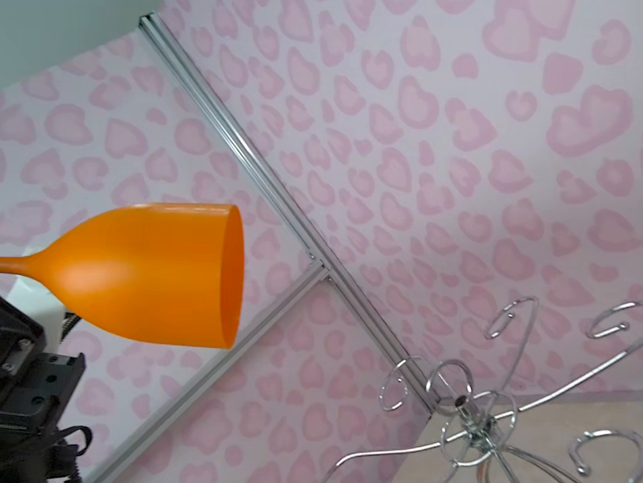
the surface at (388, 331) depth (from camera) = 101 cm
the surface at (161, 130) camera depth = 95 cm
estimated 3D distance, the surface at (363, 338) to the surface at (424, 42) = 61 cm
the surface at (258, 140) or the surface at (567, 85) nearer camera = The surface at (567, 85)
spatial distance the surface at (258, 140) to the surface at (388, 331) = 47 cm
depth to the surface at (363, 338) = 102 cm
